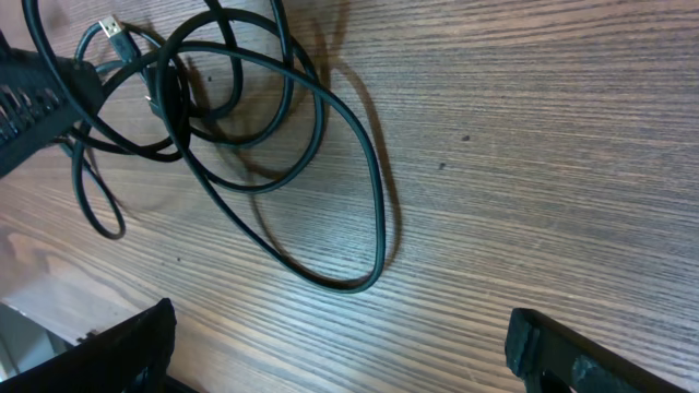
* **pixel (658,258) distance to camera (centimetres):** 15
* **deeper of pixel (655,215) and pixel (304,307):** pixel (304,307)
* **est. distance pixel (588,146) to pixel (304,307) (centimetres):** 21
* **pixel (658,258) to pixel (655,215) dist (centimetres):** 2
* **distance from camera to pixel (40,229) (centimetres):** 50
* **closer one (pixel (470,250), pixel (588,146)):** pixel (588,146)
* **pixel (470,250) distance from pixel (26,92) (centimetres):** 23
